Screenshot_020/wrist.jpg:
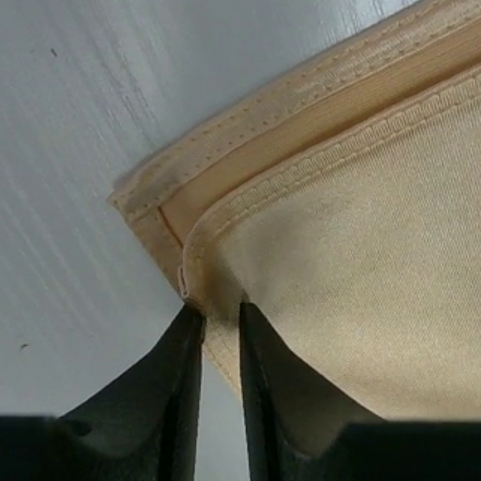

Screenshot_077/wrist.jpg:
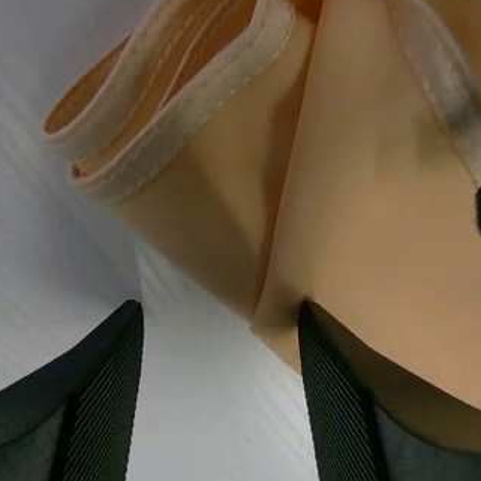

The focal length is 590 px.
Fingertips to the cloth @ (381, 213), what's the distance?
0.049 m
